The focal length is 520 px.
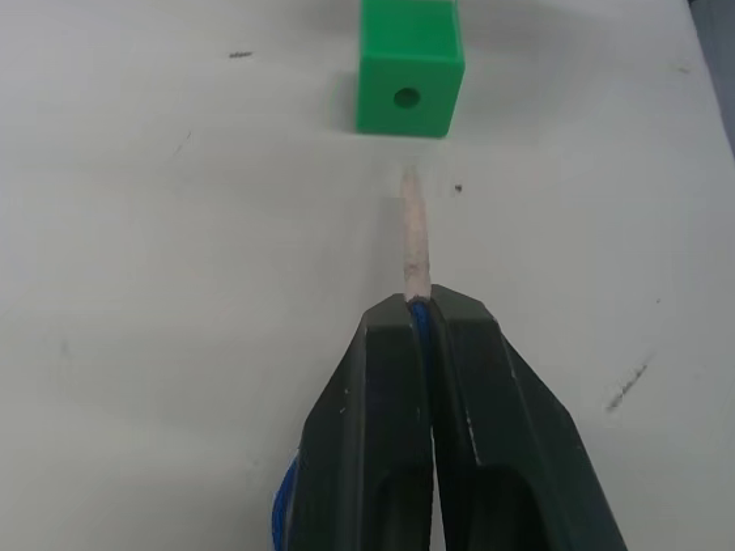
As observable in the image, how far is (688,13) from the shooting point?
0.204 m

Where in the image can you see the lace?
[410,240]

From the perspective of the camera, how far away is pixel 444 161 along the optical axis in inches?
6.07

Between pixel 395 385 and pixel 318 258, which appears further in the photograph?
pixel 318 258

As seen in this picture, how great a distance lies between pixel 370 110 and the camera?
0.479 ft

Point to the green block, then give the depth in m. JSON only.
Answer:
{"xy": [407, 66], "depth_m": 0.134}

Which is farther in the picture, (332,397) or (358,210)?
(358,210)

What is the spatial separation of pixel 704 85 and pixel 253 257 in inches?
6.72

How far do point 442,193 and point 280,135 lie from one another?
5.3 cm

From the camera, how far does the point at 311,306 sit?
12.7 cm

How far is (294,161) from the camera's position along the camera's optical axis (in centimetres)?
15.3

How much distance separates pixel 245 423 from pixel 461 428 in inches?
2.54

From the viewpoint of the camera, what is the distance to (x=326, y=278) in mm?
132

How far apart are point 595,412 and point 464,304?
0.056 meters

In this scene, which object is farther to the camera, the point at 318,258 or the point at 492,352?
the point at 318,258

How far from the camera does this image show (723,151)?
0.164 meters

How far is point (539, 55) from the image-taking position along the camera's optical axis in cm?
18.2

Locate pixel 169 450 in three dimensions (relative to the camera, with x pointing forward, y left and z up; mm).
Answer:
(110, 42, -37)

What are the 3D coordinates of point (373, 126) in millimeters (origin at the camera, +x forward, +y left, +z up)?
(152, -2, 44)
